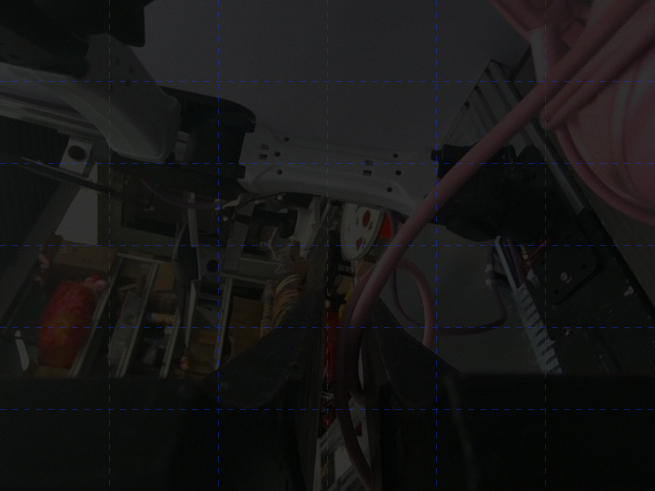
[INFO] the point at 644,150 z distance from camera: 115 mm
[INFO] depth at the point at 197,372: 3739 mm
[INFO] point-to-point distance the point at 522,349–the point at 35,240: 4419 mm
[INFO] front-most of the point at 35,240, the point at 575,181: the point at 575,181
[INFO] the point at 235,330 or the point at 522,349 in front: the point at 522,349
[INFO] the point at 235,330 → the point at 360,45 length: 3552 mm
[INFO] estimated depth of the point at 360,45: 664 mm
